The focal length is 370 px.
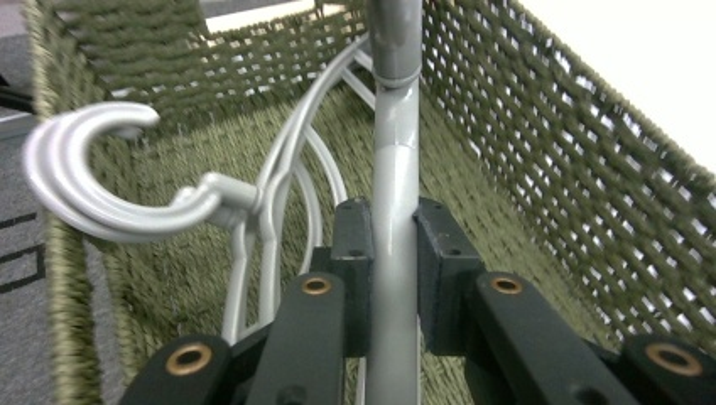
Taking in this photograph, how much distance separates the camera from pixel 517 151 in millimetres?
257

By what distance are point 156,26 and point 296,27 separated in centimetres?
9.7

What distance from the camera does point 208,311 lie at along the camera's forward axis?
0.227 metres

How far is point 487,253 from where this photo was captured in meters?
0.257

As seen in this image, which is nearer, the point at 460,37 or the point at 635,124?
the point at 635,124

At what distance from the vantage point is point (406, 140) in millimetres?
119

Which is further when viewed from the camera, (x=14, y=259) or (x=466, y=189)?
(x=14, y=259)

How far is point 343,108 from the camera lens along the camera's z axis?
0.316m

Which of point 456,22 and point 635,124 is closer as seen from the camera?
point 635,124

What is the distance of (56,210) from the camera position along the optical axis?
120 mm

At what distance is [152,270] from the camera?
0.226m

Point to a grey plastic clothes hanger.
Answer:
(397,169)

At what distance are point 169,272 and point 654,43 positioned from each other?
1.737 feet

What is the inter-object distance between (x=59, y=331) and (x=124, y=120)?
0.085 m

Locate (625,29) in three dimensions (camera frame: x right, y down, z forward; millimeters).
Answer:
(303, -196, 412)

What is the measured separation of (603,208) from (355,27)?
227 millimetres

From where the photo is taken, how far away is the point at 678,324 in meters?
0.195

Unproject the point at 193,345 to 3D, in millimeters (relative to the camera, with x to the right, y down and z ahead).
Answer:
(-27, 24, 60)
